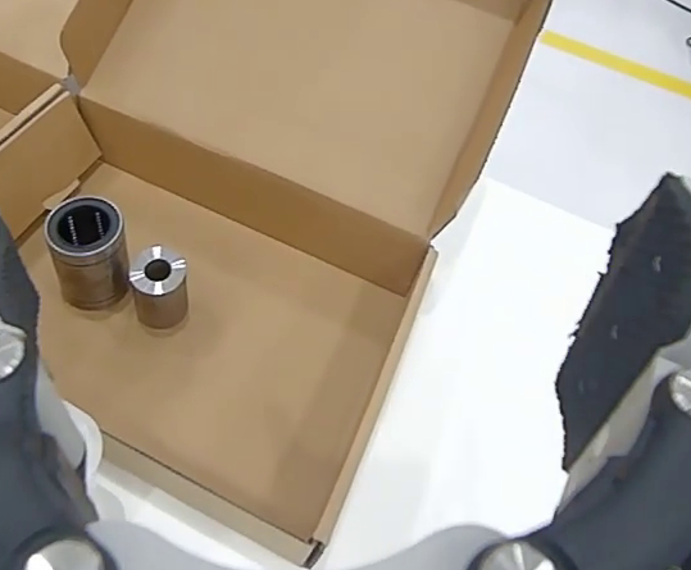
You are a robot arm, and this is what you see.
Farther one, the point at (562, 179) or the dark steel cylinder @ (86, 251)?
the point at (562, 179)

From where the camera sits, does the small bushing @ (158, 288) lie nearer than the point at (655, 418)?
nope

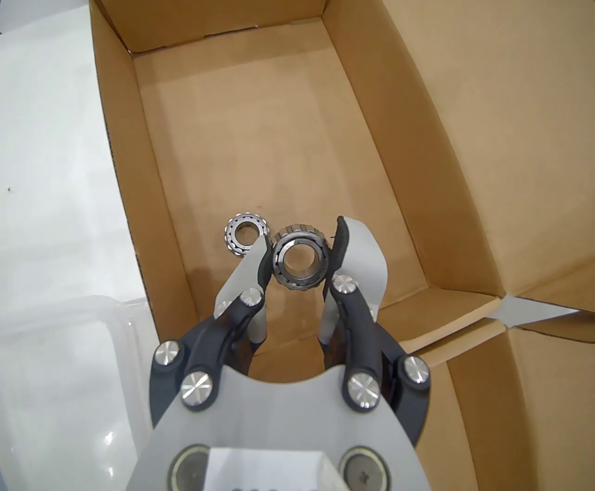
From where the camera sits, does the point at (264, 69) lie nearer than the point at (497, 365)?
nope

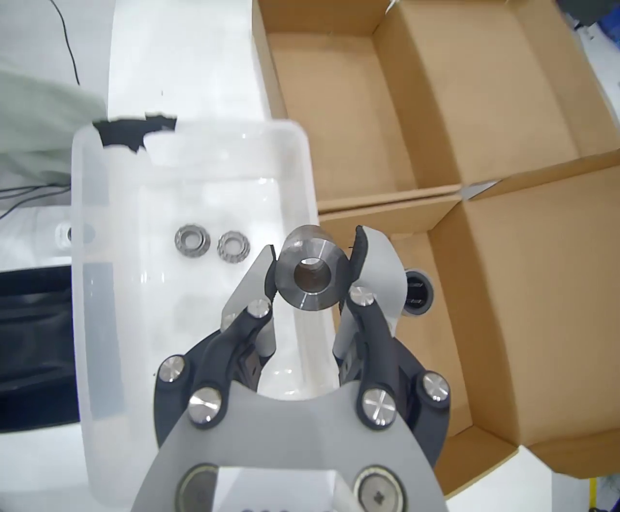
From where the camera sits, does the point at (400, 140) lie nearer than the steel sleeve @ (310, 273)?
nope

